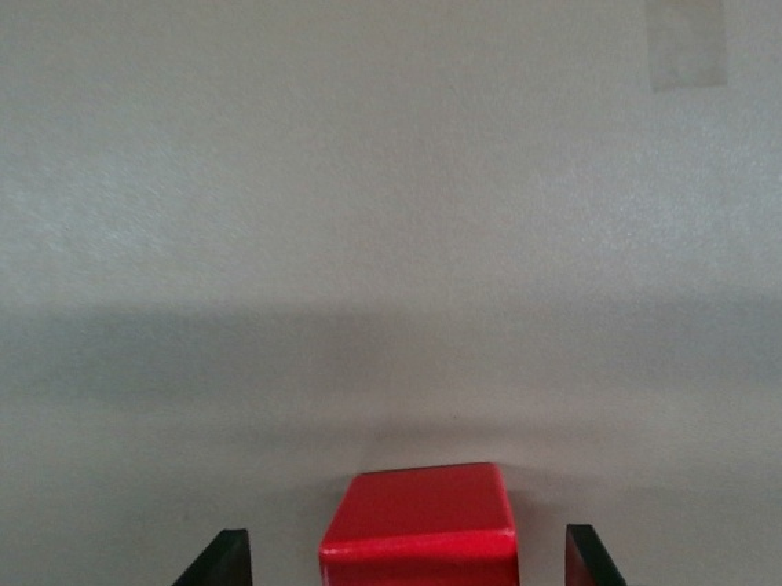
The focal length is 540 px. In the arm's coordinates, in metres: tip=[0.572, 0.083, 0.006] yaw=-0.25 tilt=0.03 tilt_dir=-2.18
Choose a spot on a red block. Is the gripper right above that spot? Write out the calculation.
Red block: at (417, 556)
Spot straight below the gripper: (411, 537)
Gap right in the picture ≈ 0.005 m
Gap up in the picture ≈ 0.014 m (as if seen from straight overhead; perspective puts the point's pixel below the landing spot)
Picture right, in the arm's axes = (cos(yaw), sin(yaw)) = (cos(-0.25), sin(-0.25)) = (0.969, -0.247)
Picture up, in the arm's axes = (-sin(yaw), cos(yaw)) = (0.247, 0.969)
Move = gap right * picture right + gap up * picture up = 0.005 * (0.969, -0.247) + 0.014 * (0.247, 0.969) = (0.008, 0.012) m
New position = tip + move = (0.572, 0.083) + (0.008, 0.012) = (0.580, 0.095) m
Distance to move = sqrt(0.008^2 + 0.012^2) = 0.014 m
Lined up (within 0.02 m)? 0.014 < 0.02, so yes
